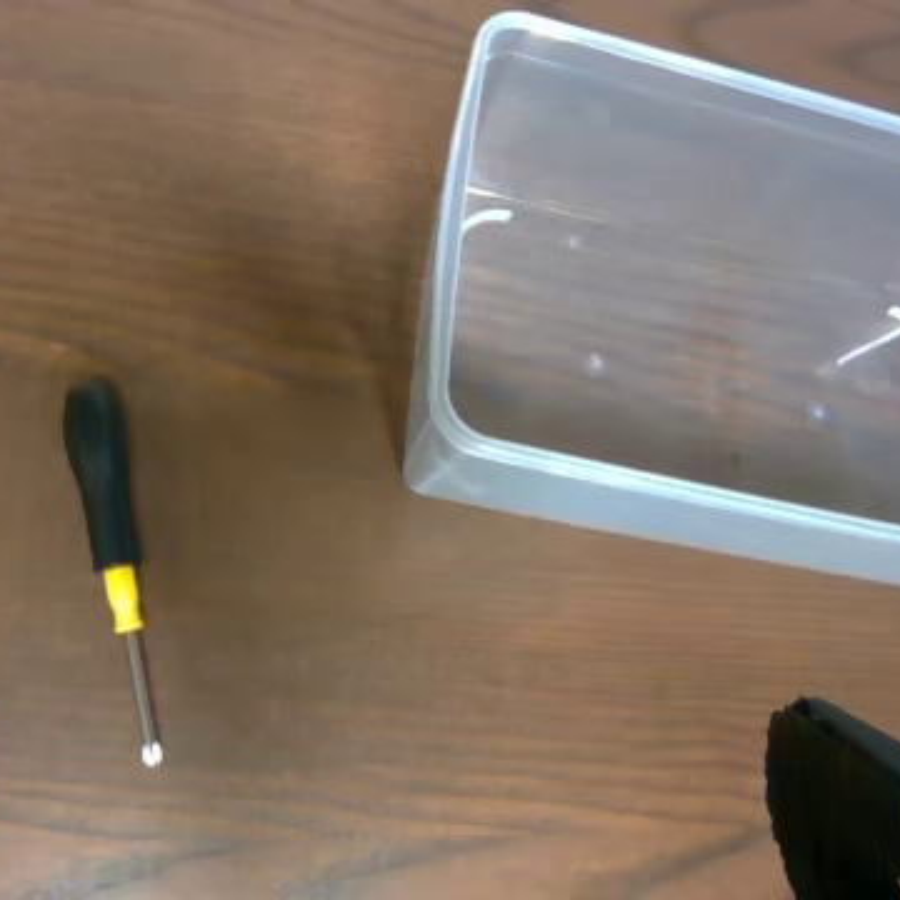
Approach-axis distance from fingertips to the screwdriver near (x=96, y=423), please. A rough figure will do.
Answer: 22 centimeters
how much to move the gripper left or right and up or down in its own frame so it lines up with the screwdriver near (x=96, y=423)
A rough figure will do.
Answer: Left 11 centimeters, down 6 centimeters
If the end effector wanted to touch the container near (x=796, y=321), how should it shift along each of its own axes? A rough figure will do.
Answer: Right 22 centimeters, down 5 centimeters, forward 33 centimeters
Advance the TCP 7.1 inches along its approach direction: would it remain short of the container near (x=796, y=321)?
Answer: Yes
